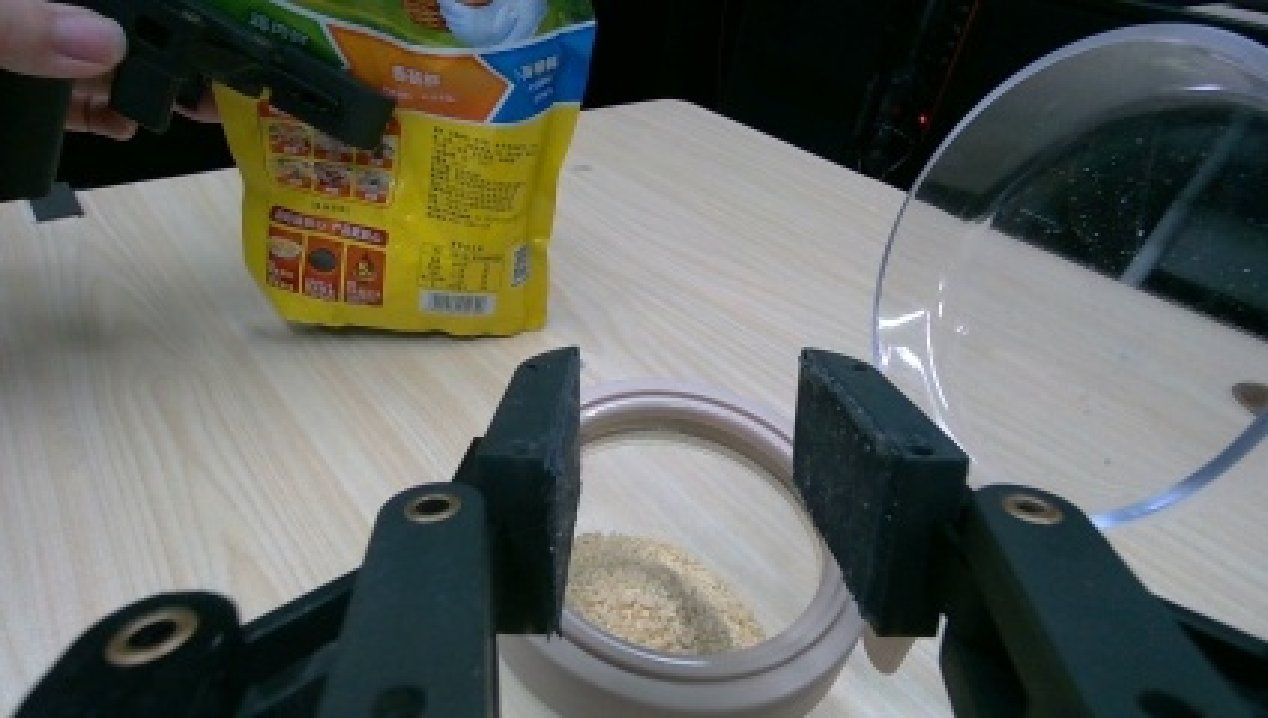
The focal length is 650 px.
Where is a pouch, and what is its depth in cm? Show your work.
Location: (417, 180)
Endpoints: (240, 167), (560, 167)
Span in pixels = 560 - 240 = 320 px
True span ~ 12.9 cm
Distance from the camera = focal length * true span / span in pixels = 650 * 12.9 / 320 = 26.2 cm
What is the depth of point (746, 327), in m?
0.352
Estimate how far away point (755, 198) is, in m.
0.495
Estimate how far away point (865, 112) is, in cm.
169.7
